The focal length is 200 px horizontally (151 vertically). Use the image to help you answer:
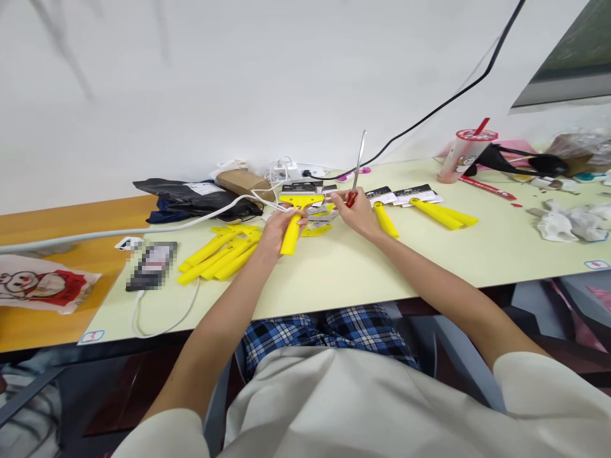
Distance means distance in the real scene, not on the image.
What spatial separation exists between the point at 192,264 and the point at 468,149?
0.789m

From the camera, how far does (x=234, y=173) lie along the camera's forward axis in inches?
24.47

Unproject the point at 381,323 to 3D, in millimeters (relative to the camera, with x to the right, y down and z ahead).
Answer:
(193, 317, 505)

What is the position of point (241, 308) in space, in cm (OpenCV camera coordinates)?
(-11.4, 18.6, 36.2)

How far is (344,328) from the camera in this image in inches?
20.25

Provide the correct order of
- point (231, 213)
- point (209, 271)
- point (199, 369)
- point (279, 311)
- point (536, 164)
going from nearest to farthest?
1. point (199, 369)
2. point (279, 311)
3. point (209, 271)
4. point (231, 213)
5. point (536, 164)

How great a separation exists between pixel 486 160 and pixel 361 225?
18.80 inches

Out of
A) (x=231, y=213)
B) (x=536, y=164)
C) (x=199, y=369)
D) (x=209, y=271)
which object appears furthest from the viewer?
(x=536, y=164)

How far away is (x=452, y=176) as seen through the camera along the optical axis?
596mm

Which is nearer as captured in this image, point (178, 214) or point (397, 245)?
point (397, 245)

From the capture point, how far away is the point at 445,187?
602 millimetres

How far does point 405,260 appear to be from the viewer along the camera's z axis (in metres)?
0.382

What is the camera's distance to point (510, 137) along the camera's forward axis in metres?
0.654

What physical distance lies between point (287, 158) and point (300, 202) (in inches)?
11.25

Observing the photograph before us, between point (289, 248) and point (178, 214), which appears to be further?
point (178, 214)

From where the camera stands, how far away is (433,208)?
513mm

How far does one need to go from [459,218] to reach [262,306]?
1.713ft

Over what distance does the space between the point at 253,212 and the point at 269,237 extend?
0.220 meters

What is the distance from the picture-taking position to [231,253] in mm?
493

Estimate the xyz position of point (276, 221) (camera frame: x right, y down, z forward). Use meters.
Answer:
(-0.059, -0.021, 0.418)

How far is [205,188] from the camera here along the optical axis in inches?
24.25

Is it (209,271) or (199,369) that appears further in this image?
(209,271)

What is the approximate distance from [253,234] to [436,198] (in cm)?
51.7
